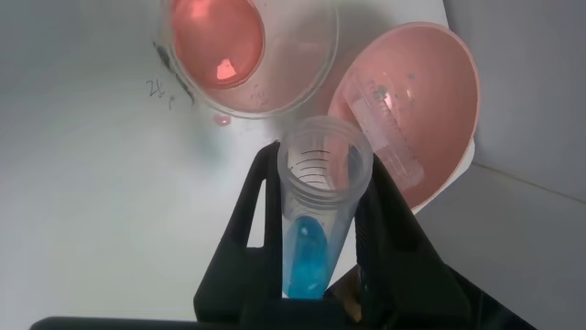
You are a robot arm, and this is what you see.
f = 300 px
> Which one is more in the foreground, point 103,101 or point 428,152?
For point 103,101 versus point 428,152, closer to the camera is point 103,101.
> What depth would a depth sensor at the camera report for point 171,30 (millimetres)?
The distance between the lens and point 171,30 is 205 mm.
> Distance from camera to point 168,79: does it exceed 130 mm?
yes
> I'm trying to tell which is farther from the camera, point 439,137 or point 132,44.
Of point 439,137 and point 132,44, the one with the larger depth is point 439,137.
> How long would a straight line from point 108,202 to point 439,137 be (millimetres)?
Measured in 3D, the distance from point 108,202 to point 439,137 is 288 mm.
> Please compute the straight-line distance between point 103,101 and point 171,30. (Unit: millimetres)
From point 103,101 to point 171,30 it is 68 mm.
